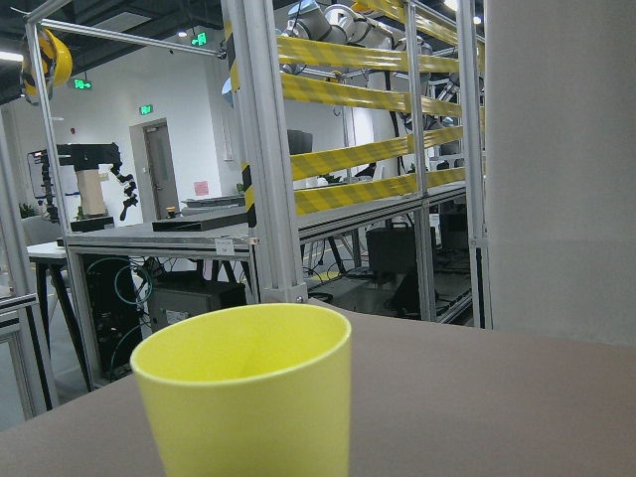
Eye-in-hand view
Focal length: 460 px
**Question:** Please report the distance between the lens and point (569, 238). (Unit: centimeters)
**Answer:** The camera is 85.7 cm from point (569, 238).

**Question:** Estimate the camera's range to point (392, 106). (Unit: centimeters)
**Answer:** Around 204.0 cm.

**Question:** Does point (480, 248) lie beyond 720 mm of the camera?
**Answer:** yes

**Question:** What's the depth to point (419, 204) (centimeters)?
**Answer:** Maybe 218.6 cm.

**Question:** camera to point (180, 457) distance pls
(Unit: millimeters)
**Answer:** Close to 148 mm.

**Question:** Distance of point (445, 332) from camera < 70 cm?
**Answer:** yes

